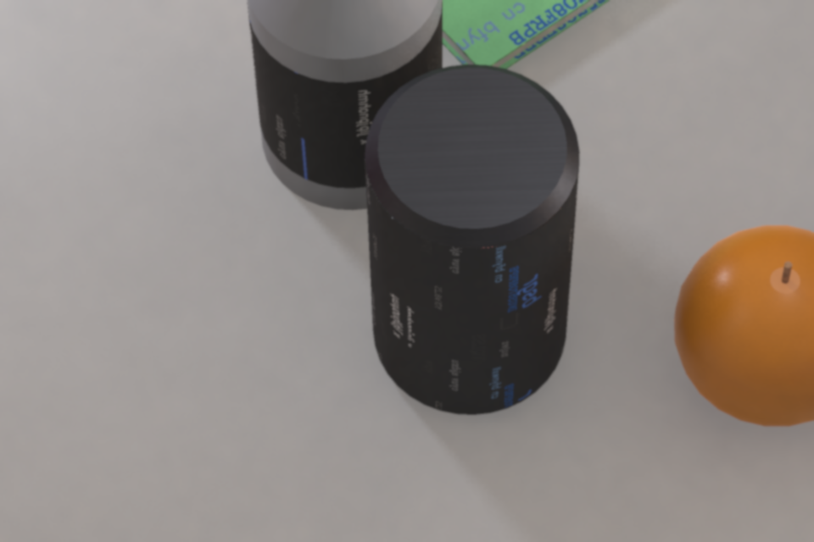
Which sits further from the lens, the can located at 471,236 or the point at 582,173? Answer: point at 582,173
Which has more distance from the camera: the point at 438,252 or the point at 580,202? Answer: point at 580,202
Which is nearer in depth, the point at 315,203 or the point at 381,157? Answer: point at 381,157
In this picture, how far from the camera is the point at 412,258, in centimetres? Answer: 89.5
